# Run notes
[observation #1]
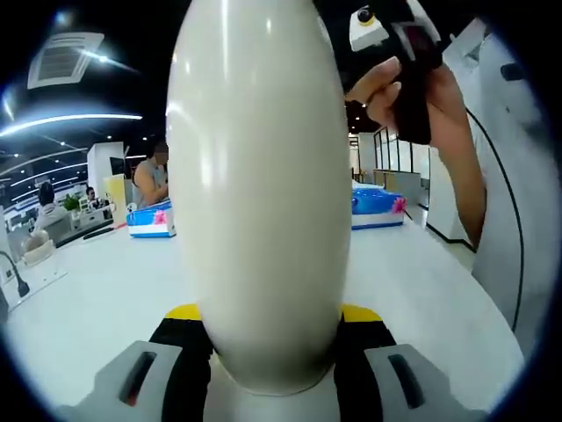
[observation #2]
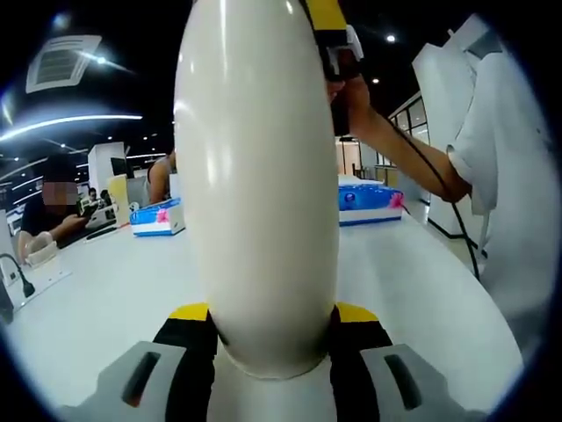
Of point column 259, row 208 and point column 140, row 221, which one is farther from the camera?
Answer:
point column 140, row 221
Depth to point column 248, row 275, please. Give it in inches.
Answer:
2.4
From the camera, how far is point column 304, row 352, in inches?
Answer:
2.8
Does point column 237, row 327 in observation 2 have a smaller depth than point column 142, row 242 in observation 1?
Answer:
yes
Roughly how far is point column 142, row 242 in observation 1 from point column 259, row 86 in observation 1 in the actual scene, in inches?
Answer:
16.0
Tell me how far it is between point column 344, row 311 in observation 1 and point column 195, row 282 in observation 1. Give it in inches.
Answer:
3.0
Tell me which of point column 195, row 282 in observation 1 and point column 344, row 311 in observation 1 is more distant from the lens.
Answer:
point column 344, row 311 in observation 1
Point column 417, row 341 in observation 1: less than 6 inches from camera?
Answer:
yes
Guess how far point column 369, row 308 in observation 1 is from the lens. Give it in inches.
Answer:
4.9
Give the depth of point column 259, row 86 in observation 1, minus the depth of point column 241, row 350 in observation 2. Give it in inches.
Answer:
-1.2
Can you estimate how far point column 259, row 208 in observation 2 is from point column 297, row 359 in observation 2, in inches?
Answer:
3.0
